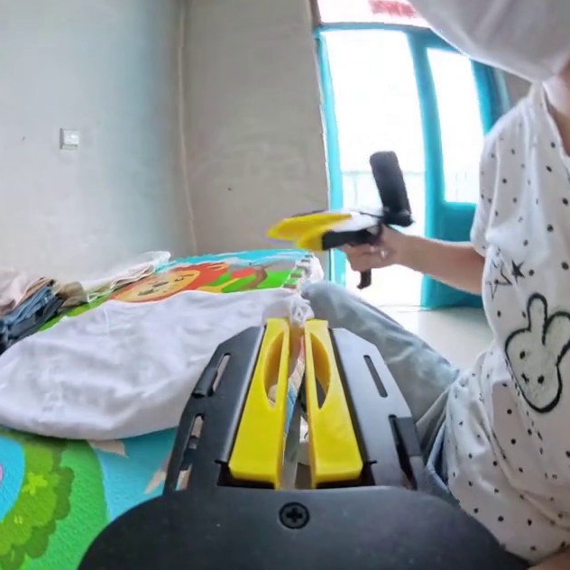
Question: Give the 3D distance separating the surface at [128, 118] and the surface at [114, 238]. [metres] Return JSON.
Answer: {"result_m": 0.80}

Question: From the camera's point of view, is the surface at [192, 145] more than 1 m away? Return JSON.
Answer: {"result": true}

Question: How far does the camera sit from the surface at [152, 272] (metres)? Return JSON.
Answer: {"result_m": 0.98}

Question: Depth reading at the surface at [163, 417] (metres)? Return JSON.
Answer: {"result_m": 0.21}

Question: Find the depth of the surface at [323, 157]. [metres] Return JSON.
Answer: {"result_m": 1.82}

